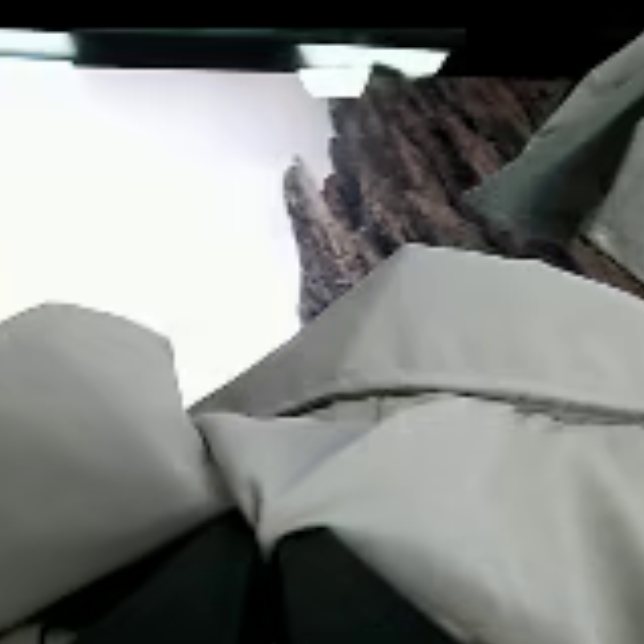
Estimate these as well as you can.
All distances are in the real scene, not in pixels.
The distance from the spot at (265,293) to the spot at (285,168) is 16 centimetres.
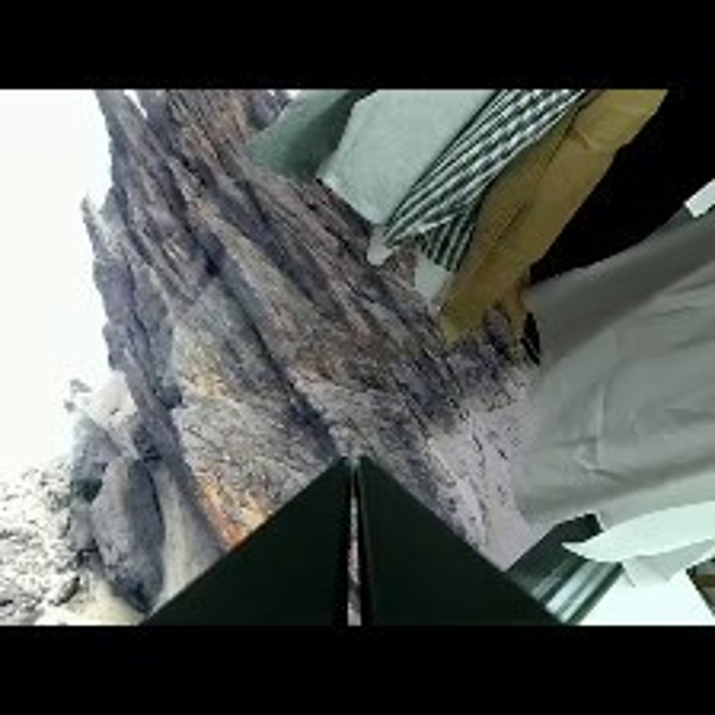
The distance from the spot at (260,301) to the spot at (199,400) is 18 centimetres.
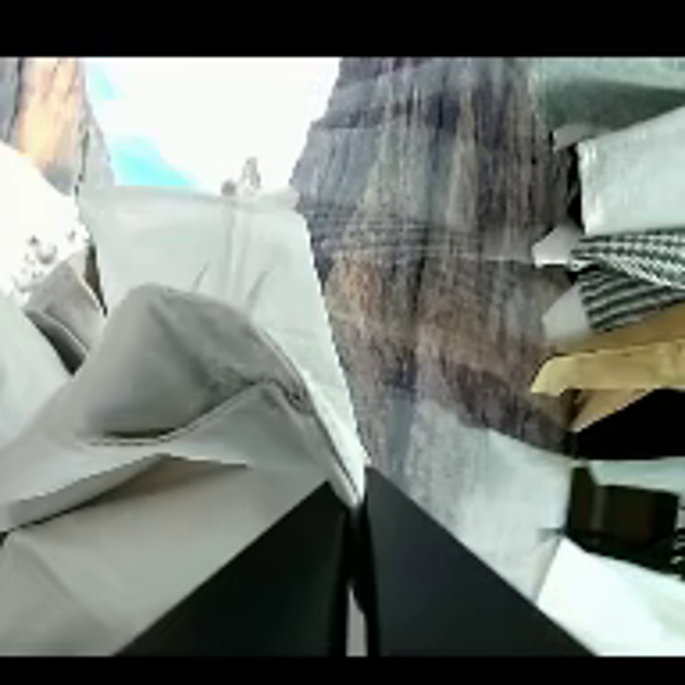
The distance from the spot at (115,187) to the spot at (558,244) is 66 centimetres.
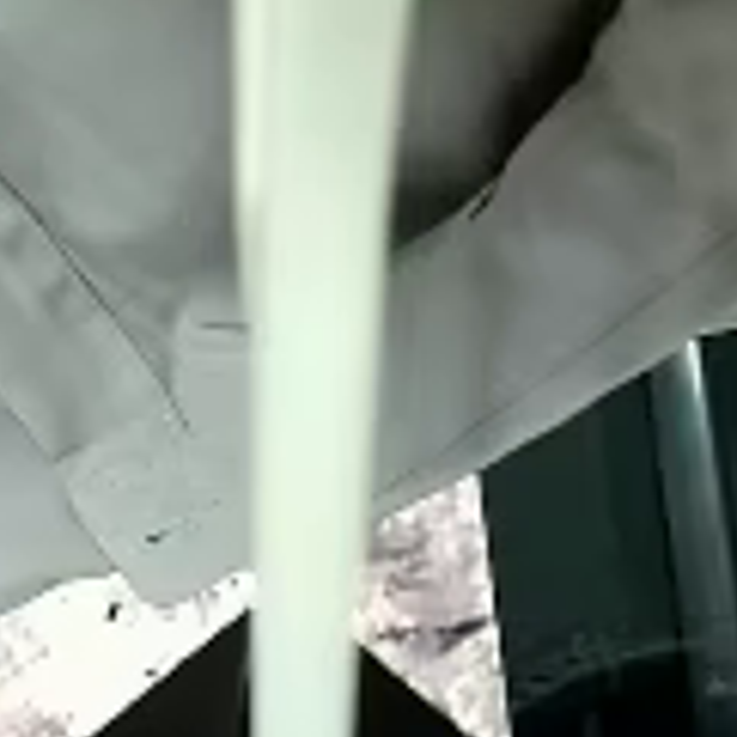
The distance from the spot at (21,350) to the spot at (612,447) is 14 centimetres.
